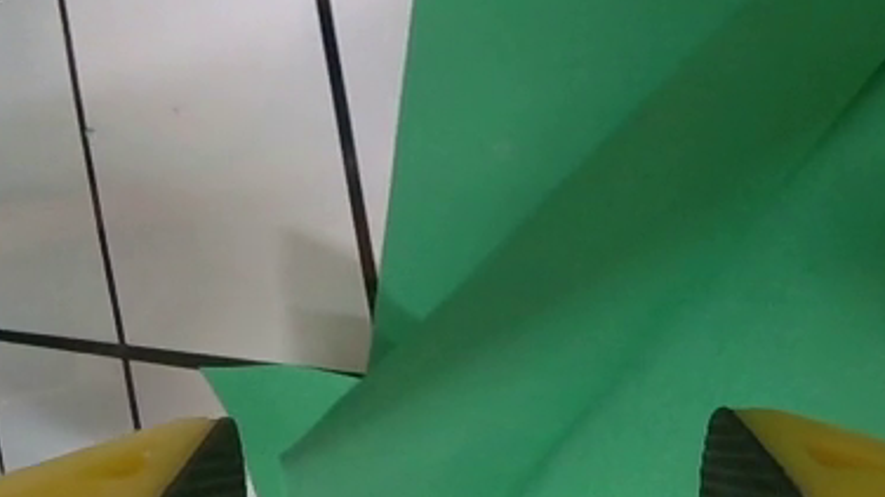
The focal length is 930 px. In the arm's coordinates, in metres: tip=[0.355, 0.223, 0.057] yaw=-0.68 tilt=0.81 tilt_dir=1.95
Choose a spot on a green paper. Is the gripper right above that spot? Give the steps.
Green paper: at (690, 203)
Going straight down, the gripper lands at: (688, 347)
Gap right in the image ≈ 0.003 m
Gap up in the image ≈ 0.020 m
Image right, in the arm's axes = (cos(yaw), sin(yaw)) = (cos(-0.68), sin(-0.68)) = (0.778, -0.629)
Image up, in the arm's axes = (-sin(yaw), cos(yaw)) = (0.629, 0.778)
Move = gap right × image right + gap up × image up = 0.003 × (0.778, -0.629) + 0.020 × (0.629, 0.778) = (0.015, 0.014) m
Target = tip + move = (0.355, 0.223) + (0.015, 0.014) = (0.370, 0.237) m
Length of the move = √(0.015² + 0.014²) = 0.021 m
Lined up (within 0.02 m)? 0.021 ≥ 0.02, so no
